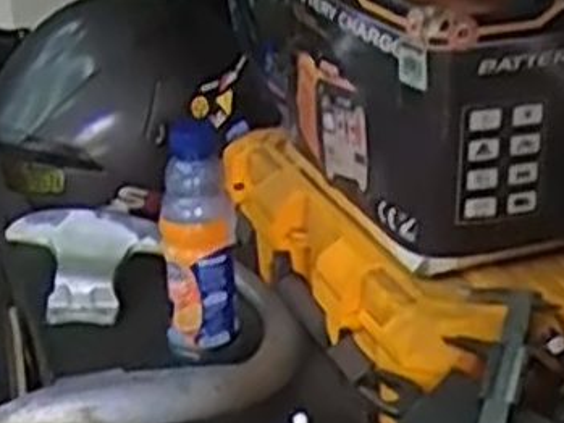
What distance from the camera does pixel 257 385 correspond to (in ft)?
2.872

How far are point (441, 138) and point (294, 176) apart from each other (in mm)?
260

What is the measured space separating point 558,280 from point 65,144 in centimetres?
55.7

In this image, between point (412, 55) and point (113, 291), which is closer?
point (412, 55)

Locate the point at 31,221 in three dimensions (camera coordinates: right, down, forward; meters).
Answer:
(-0.253, 0.011, 1.089)

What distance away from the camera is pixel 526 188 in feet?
2.731

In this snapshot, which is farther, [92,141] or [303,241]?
[92,141]

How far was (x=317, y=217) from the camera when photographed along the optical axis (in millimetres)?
1002

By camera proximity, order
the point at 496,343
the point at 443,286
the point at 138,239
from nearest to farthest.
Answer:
the point at 496,343, the point at 443,286, the point at 138,239

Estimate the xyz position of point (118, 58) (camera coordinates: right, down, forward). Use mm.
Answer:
(-173, -162, 1143)

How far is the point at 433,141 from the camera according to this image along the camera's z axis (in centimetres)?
81.7

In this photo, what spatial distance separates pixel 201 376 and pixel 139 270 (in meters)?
0.282

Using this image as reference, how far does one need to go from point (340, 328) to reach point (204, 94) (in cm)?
34.3

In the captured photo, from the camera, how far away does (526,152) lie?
0.820 m

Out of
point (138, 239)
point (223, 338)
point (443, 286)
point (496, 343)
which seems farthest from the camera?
point (138, 239)

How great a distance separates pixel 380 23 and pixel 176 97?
34.2 centimetres

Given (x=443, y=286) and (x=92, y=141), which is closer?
(x=443, y=286)

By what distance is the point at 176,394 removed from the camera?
83.3 centimetres

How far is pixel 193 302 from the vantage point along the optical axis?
0.944 metres

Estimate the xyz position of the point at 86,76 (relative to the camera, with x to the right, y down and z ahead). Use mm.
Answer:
(-206, -142, 1134)

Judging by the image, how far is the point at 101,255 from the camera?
1.107m

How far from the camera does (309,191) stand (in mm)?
1004

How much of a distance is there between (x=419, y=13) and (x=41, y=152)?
18.27 inches
